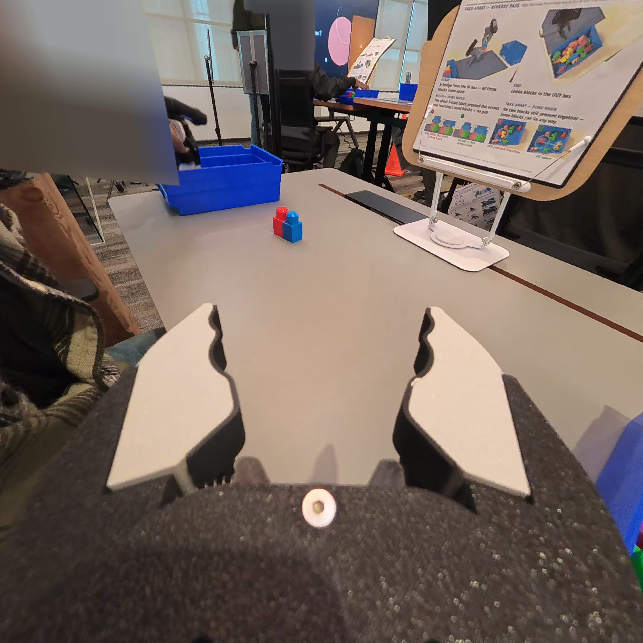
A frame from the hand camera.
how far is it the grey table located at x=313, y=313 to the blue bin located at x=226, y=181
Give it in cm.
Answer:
In the real scene, the grey table located at x=313, y=313 and the blue bin located at x=226, y=181 are separated by 45.4 centimeters, point to point.
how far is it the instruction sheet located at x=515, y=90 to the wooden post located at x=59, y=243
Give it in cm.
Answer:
In the real scene, the instruction sheet located at x=515, y=90 and the wooden post located at x=59, y=243 are separated by 106.6 centimeters, point to point.
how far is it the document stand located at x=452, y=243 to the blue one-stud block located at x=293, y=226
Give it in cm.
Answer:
In the real scene, the document stand located at x=452, y=243 and the blue one-stud block located at x=293, y=226 are separated by 35.7 centimeters, point to point.
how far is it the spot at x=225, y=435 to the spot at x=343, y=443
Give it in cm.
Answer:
In the real scene, the spot at x=225, y=435 and the spot at x=343, y=443 are separated by 23.4 centimeters, point to point.
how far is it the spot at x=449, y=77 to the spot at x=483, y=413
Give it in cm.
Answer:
In the real scene, the spot at x=449, y=77 and the spot at x=483, y=413 are separated by 65.8 centimeters, point to point.
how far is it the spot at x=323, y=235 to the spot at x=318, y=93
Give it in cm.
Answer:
In the real scene, the spot at x=323, y=235 and the spot at x=318, y=93 are separated by 221.8 centimeters, point to point.
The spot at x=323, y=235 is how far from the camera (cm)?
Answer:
The spot at x=323, y=235 appears at a camera distance of 62.2 centimeters.
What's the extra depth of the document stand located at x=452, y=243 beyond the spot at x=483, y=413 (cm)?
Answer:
The camera's distance to the document stand located at x=452, y=243 is greater than its distance to the spot at x=483, y=413 by 53.4 centimeters.
